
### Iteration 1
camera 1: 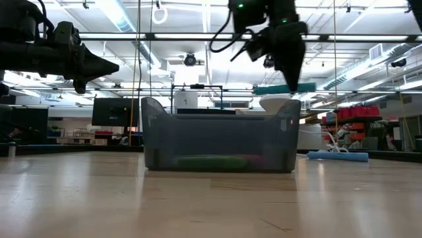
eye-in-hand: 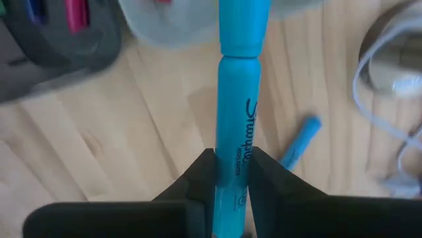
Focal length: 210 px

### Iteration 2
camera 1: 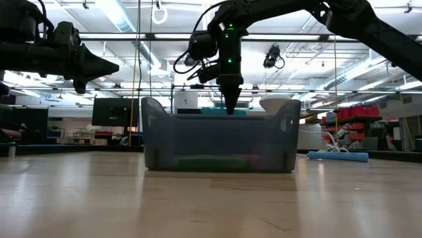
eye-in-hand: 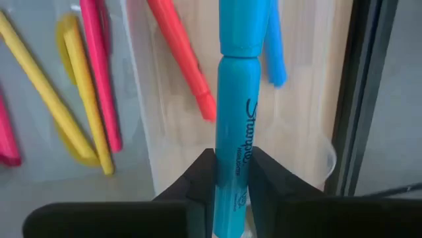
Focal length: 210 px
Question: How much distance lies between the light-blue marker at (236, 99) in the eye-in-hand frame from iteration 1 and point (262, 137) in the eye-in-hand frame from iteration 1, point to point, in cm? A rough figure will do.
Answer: 19

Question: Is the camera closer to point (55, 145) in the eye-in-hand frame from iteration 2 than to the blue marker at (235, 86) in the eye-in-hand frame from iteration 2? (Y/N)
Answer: N


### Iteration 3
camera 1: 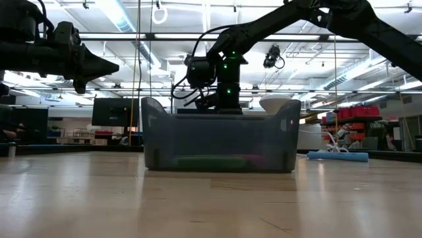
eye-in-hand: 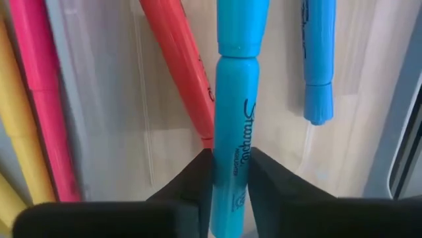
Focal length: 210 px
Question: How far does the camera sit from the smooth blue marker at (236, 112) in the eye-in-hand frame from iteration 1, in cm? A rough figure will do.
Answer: 9

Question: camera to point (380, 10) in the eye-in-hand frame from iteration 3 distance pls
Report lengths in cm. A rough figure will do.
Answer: 15

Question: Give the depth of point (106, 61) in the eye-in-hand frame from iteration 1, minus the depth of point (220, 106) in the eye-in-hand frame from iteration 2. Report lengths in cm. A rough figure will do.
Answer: 13

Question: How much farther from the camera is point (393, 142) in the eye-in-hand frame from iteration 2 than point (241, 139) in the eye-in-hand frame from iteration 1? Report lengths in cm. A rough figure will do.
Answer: 20

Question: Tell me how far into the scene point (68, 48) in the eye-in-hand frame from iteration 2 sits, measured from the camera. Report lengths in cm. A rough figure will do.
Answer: 16

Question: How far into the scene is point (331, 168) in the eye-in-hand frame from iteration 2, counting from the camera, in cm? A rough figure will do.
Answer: 28

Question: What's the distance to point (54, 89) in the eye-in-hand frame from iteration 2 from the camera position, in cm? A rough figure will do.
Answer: 17

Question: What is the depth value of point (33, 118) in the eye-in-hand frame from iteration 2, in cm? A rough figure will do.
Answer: 18

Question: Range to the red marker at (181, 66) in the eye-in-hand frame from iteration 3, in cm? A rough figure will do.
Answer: 11

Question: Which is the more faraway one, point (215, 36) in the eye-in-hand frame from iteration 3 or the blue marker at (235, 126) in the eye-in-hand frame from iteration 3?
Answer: point (215, 36) in the eye-in-hand frame from iteration 3

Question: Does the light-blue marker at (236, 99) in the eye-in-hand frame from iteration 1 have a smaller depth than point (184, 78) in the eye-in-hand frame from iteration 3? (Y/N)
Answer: Y

